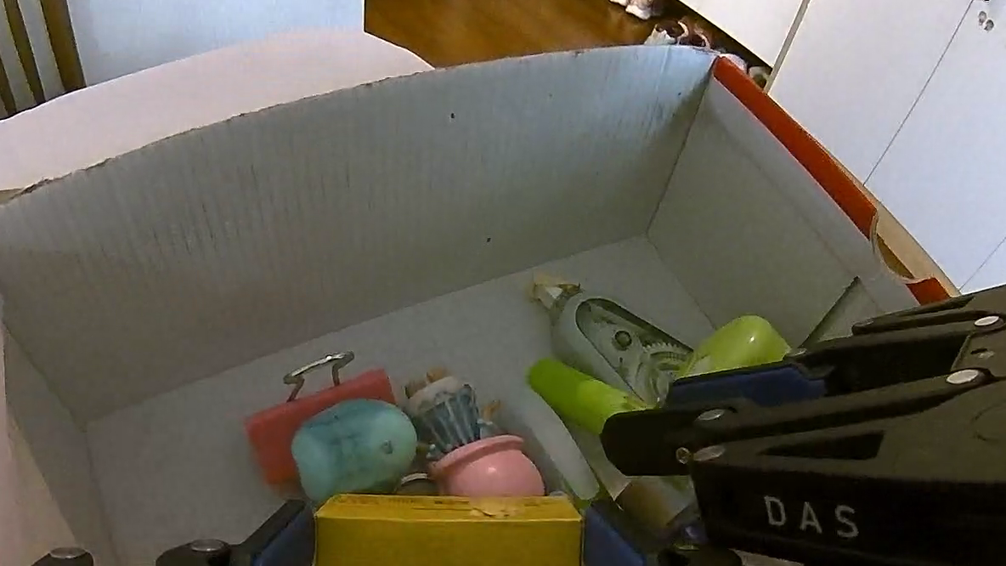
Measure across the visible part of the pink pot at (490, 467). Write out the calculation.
Physical span ≈ 3.3 cm
Edge pixels: (432, 466), (534, 466)
Apparent span = 534 - 432 = 102 px
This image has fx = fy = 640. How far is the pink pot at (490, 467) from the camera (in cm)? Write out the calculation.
Distance from the camera = focal length * physical span / apparent span = 640 * 3.3 / 102 = 20.7 cm
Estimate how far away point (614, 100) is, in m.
0.219
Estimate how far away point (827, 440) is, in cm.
9.3
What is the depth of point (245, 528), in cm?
20.7
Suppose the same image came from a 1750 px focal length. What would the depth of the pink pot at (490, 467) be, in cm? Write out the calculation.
Distance from the camera = focal length * physical span / apparent span = 1750 * 3.3 / 102 = 56.6 cm
